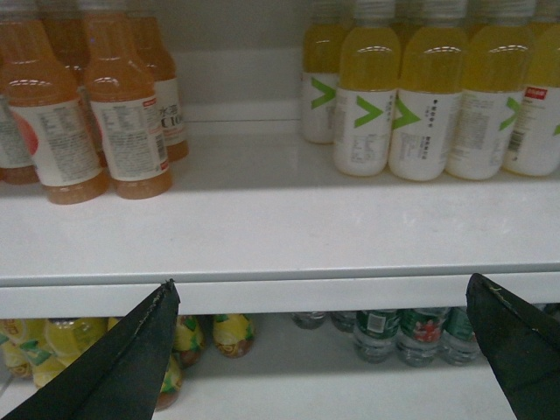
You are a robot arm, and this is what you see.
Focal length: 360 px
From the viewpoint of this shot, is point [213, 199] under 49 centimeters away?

Yes.

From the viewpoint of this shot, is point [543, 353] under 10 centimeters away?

Yes.

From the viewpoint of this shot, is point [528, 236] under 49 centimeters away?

Yes.

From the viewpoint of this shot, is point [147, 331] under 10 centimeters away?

Yes.

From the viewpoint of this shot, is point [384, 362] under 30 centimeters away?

No.

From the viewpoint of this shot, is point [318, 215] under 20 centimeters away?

No.

